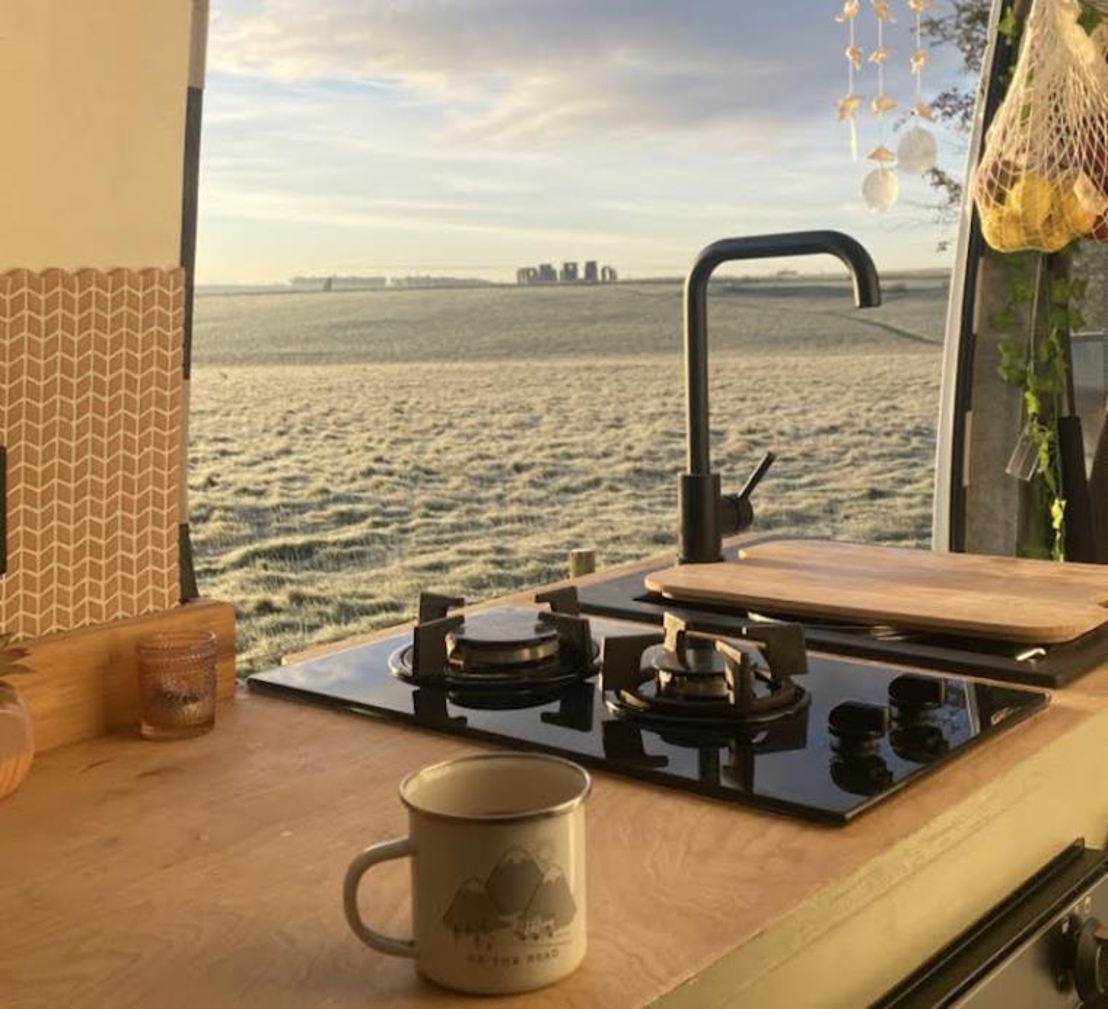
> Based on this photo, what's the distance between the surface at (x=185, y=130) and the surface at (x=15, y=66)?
~0.13 m.
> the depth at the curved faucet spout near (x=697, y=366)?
~1.72 m.
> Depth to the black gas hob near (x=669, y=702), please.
~1.24 m.
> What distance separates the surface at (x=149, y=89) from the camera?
~1.28 m.
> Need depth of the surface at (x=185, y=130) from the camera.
~1.31 m.
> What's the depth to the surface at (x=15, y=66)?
~1.20 m.
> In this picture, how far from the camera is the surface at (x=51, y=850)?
~1.07 m.
